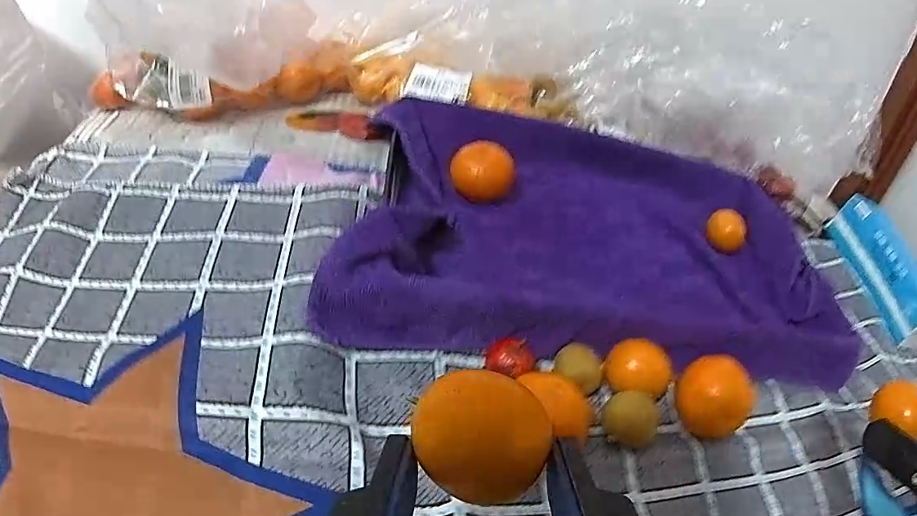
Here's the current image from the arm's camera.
Query: If a flash went off at the camera, which object would its light reach first, the large orange at (482, 435) or the red fruit at (509, 358)?
Result: the large orange
Query: If depth is the z coordinate along the optical axis, pointing away from the lens, is the depth of the small orange at (482, 170) lower than that of the large orange at (482, 435)?
Result: no
